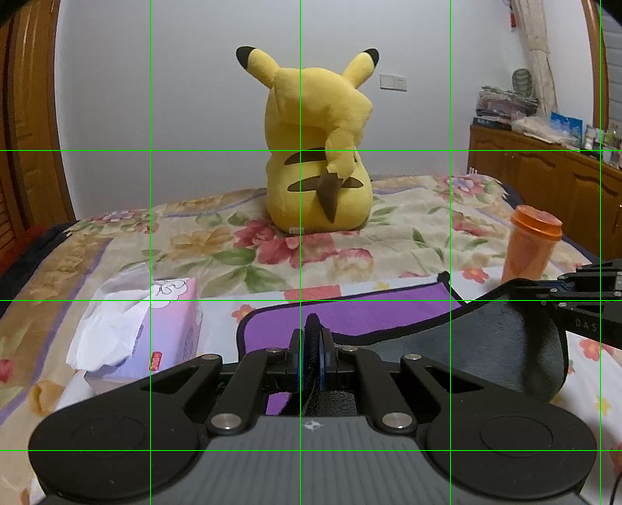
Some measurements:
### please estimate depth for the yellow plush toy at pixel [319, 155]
21.0 inches

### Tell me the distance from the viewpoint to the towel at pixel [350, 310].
13.6 inches

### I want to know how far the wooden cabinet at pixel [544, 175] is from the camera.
41.7 inches

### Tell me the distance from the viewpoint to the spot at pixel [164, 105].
46.3 inches

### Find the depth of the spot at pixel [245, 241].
23.0 inches

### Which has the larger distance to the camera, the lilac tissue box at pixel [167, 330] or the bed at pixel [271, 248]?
The bed

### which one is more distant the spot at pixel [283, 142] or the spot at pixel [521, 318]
The spot at pixel [283, 142]

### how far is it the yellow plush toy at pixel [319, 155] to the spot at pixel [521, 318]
18.0 inches

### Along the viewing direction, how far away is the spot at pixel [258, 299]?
14.8 inches

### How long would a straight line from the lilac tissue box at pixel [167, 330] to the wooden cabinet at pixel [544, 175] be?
64.2 inches

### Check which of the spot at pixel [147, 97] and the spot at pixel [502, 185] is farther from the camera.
The spot at pixel [147, 97]

